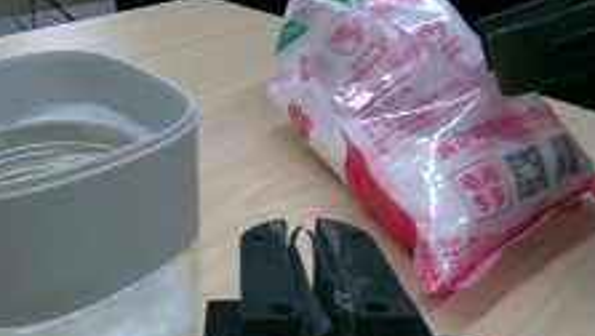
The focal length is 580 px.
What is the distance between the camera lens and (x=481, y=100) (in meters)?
0.28

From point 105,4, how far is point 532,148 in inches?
66.15

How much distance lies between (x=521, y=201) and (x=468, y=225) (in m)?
0.03

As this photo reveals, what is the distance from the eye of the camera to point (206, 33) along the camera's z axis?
0.55 m

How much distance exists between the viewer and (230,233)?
278 mm

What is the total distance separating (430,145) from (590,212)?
0.12 metres

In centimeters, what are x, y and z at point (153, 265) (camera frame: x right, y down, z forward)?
(-3.7, 2.5, 14.4)

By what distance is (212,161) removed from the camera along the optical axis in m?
0.34

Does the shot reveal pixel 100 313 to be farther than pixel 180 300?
No

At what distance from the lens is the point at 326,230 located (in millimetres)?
113

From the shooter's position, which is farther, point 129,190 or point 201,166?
point 201,166

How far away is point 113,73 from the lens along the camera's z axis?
17.2 cm

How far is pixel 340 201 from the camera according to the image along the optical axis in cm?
31.3

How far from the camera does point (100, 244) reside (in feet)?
0.42

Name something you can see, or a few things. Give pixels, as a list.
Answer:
- clear jar (46,262)

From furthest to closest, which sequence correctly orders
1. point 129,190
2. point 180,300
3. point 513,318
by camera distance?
point 513,318 → point 180,300 → point 129,190

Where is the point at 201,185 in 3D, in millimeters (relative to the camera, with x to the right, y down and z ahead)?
(-53, 10, 315)

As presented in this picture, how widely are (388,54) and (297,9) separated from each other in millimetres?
67
